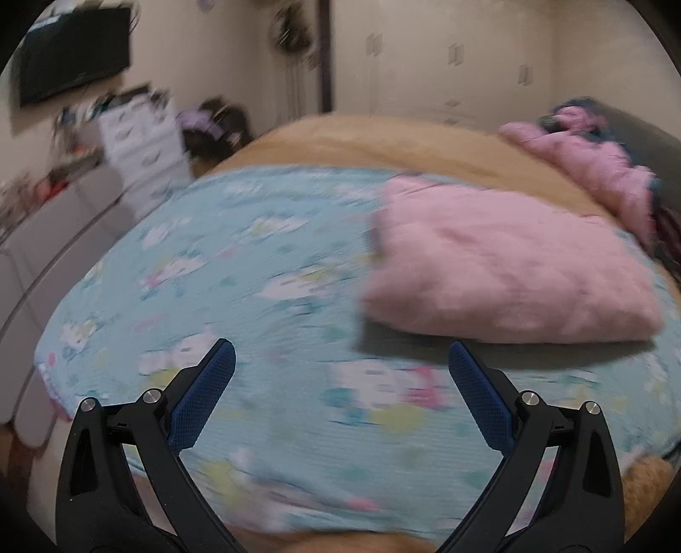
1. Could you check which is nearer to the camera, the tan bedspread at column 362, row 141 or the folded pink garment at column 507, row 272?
the folded pink garment
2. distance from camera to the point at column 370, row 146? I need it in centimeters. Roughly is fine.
82 centimeters
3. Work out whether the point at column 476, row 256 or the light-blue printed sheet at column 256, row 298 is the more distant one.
the light-blue printed sheet at column 256, row 298
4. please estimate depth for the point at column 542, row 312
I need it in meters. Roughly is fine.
0.19 meters
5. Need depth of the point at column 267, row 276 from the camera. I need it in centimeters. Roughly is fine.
32 centimeters
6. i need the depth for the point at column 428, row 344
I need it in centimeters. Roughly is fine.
25 centimeters
